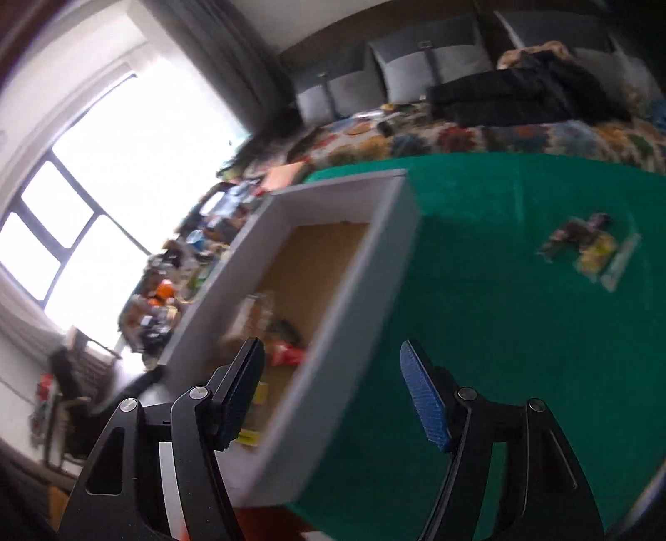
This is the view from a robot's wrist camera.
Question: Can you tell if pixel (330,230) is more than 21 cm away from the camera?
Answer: Yes

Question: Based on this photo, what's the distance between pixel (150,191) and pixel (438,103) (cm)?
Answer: Roughly 185.7 cm

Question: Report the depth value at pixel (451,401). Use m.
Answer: Roughly 0.071 m

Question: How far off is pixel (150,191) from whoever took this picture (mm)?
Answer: Roughly 1469 mm

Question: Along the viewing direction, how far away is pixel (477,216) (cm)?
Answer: Roughly 35.8 cm

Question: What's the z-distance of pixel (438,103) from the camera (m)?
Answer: Roughly 0.752 m

